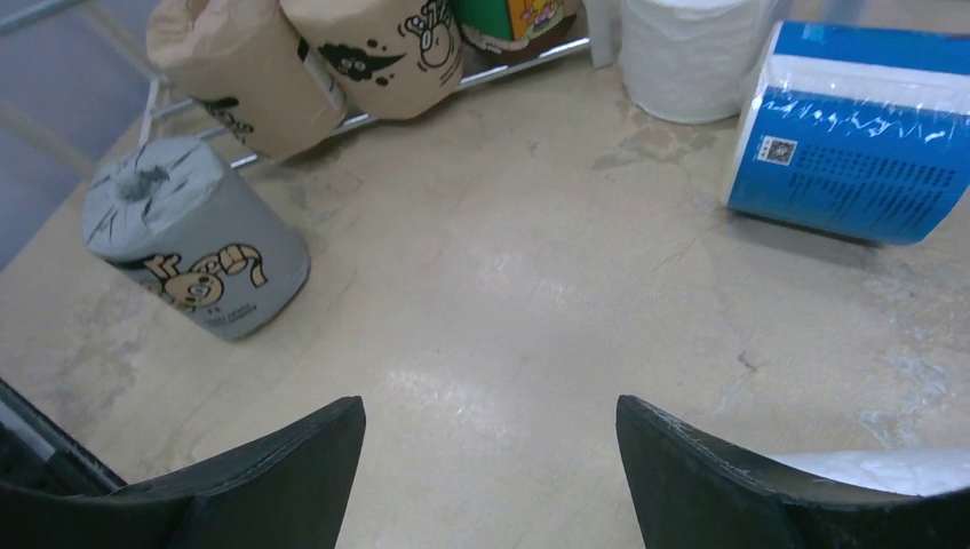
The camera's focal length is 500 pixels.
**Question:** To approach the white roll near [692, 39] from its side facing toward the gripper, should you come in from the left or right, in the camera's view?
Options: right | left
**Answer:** left

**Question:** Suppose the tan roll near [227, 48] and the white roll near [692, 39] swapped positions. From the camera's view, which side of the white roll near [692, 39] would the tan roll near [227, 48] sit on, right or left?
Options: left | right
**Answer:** right

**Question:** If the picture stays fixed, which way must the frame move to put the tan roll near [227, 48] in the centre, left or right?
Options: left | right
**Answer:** left

